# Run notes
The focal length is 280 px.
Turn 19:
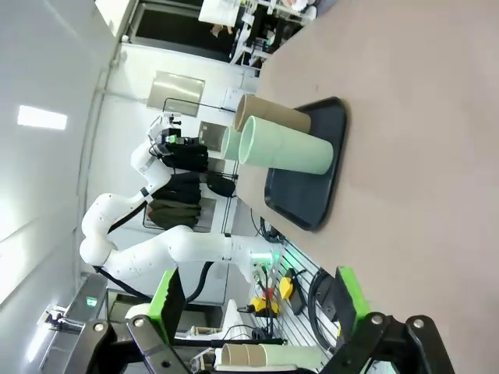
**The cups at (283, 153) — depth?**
0.47 meters

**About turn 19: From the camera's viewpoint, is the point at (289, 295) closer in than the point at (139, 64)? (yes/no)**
yes

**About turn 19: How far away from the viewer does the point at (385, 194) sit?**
0.36 meters

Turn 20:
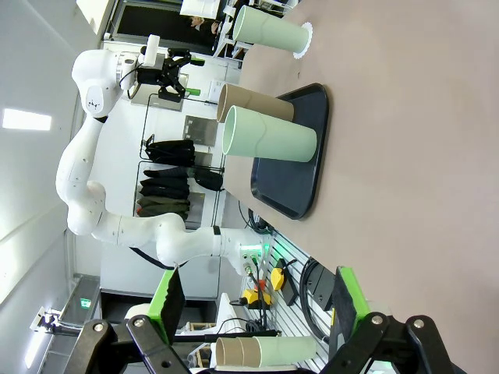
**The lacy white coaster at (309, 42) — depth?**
0.56 meters

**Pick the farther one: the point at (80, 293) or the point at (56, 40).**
the point at (80, 293)

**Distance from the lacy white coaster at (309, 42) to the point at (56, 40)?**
3.26 meters

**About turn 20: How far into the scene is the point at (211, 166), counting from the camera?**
4.58 meters

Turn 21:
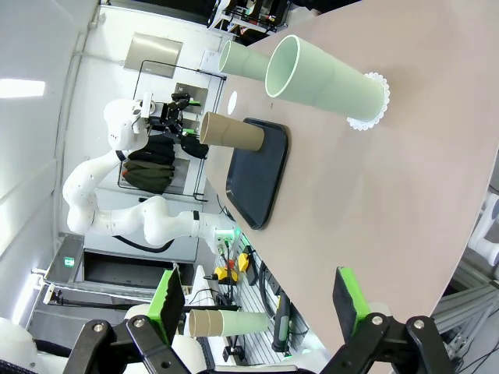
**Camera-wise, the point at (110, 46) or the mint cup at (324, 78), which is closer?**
the mint cup at (324, 78)

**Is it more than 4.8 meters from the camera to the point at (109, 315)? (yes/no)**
no

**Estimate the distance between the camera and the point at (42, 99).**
2.64 meters

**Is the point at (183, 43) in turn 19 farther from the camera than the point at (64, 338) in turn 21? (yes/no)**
yes

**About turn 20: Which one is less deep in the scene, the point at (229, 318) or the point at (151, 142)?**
the point at (229, 318)

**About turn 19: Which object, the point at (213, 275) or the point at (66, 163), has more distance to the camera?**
the point at (213, 275)

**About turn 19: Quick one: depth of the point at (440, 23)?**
0.26 meters

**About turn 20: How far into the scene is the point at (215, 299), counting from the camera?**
4.74 meters

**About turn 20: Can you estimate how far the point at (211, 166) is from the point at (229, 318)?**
3.62 meters

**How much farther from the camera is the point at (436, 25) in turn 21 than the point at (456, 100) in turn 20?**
0.04 meters

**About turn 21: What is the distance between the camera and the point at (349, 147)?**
0.43 meters

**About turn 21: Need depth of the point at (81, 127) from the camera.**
3.86 meters

